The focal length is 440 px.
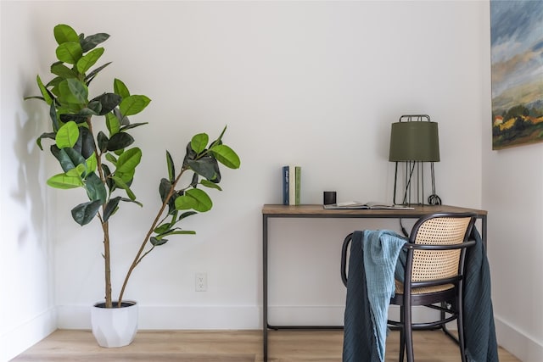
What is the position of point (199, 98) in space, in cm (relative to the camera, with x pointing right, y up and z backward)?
(-43, 50, -267)

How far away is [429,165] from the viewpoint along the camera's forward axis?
8.83ft

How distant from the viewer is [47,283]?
260cm

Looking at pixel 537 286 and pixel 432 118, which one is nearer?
pixel 537 286

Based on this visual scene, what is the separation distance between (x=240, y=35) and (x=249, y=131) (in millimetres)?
588

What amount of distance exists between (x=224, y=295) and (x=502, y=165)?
1.76 meters

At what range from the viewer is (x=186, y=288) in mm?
2686

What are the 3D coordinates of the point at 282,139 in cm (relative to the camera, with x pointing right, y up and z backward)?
(7, 25, -268)

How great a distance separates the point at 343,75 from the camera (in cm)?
268

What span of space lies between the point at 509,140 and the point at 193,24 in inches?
74.7

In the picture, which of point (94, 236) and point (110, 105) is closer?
point (110, 105)

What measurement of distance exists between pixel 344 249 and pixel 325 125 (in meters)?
0.97

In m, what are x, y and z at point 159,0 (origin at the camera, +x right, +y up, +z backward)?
(-0.68, 1.09, -2.67)

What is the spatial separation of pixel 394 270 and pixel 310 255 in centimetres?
97

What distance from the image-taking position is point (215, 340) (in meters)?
2.48

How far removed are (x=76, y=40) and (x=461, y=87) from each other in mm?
2197

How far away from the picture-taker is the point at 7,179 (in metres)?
2.21

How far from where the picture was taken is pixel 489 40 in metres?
2.55

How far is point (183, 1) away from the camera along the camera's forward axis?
267 centimetres

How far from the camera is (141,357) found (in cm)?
223

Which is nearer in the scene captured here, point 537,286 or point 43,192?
point 537,286
